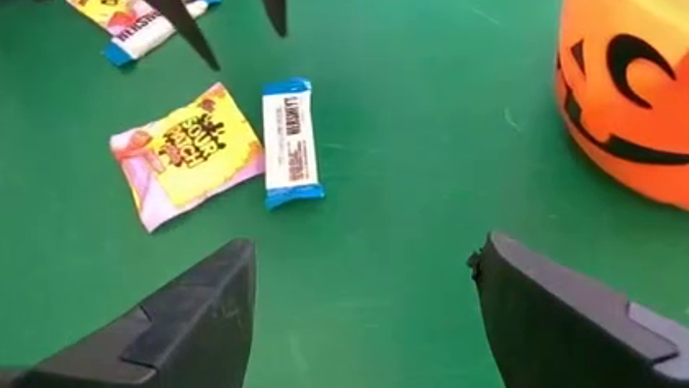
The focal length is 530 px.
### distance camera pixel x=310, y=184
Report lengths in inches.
11.8

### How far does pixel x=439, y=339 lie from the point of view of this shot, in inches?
10.1

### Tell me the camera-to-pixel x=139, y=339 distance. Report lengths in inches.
2.4

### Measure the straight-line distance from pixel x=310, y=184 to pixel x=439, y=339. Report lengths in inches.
4.2

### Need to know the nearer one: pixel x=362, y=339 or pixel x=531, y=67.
pixel x=362, y=339

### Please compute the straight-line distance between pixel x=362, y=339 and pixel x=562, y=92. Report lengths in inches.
6.5

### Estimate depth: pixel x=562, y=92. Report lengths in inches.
11.1

